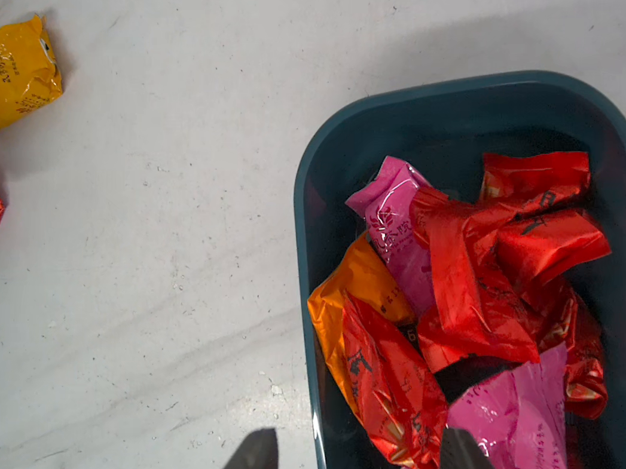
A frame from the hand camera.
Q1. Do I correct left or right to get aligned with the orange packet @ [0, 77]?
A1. Left, that's it.

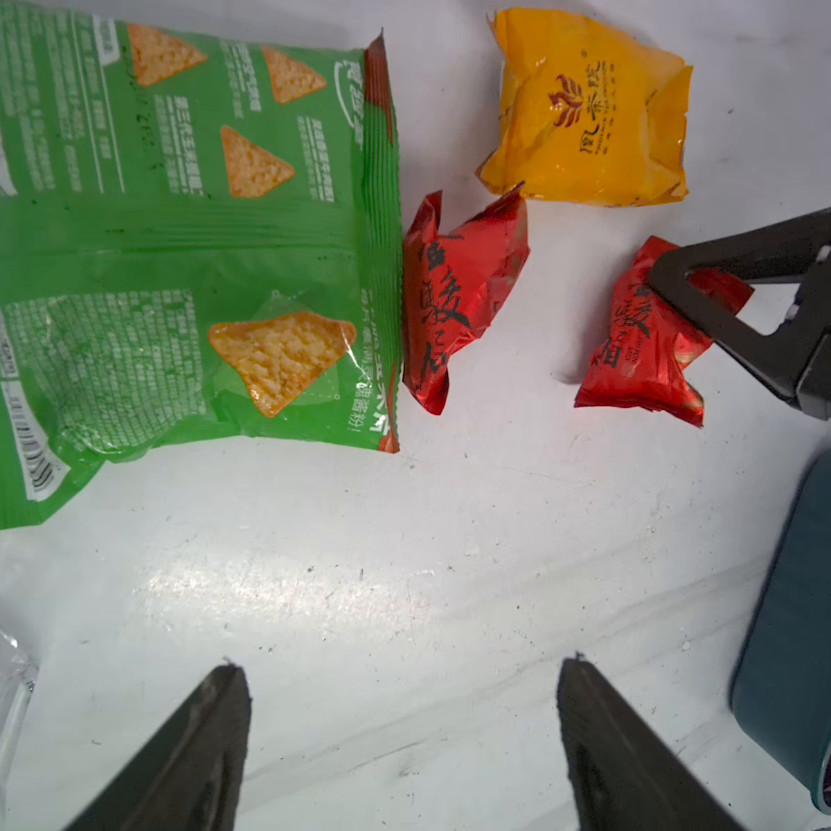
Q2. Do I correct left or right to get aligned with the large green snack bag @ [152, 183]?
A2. Left, that's it.

